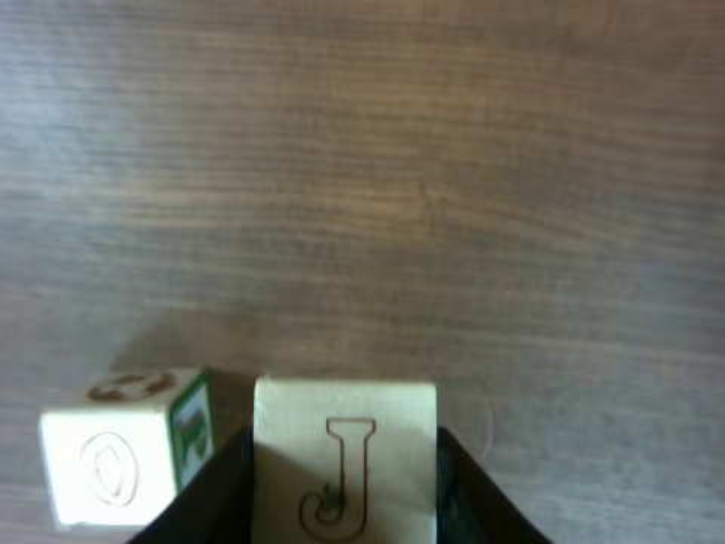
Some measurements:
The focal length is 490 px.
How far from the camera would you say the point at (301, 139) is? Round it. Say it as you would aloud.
Thirteen centimetres
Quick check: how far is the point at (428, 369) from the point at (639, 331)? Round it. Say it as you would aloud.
Six centimetres
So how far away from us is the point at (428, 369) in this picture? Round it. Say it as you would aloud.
Fourteen centimetres
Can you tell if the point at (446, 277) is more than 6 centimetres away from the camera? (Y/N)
Y
